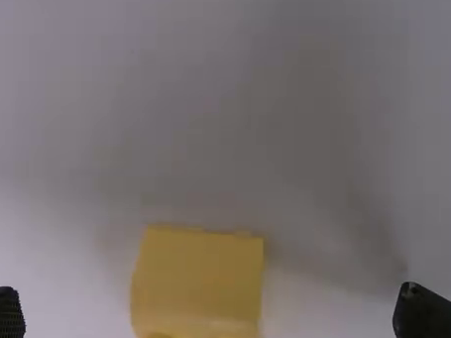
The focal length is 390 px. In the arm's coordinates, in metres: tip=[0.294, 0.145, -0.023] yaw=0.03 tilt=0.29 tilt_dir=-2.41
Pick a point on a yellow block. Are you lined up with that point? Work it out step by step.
Yellow block: pixel (198, 270)
Going straight down, the gripper lands at: (207, 307)
Offset right in the picture ≈ -0.003 m
Offset up in the picture ≈ 0.007 m
Picture right, in the arm's axes = (cos(yaw), sin(yaw)) = (cos(0.03), sin(0.03)) = (1.000, 0.030)
Picture up, in the arm's axes = (-sin(yaw), cos(yaw)) = (-0.030, 1.000)
Move = offset right · picture right + offset up · picture up = -0.003 · (1.000, 0.030) + 0.007 · (-0.030, 1.000) = (-0.003, 0.007) m
Target = tip + move = (0.294, 0.145) + (-0.003, 0.007) = (0.291, 0.152) m
Distance to move = √((-0.003)² + 0.007²) = 0.008 m
Lined up (within 0.02 m)? 0.008 < 0.02, so yes
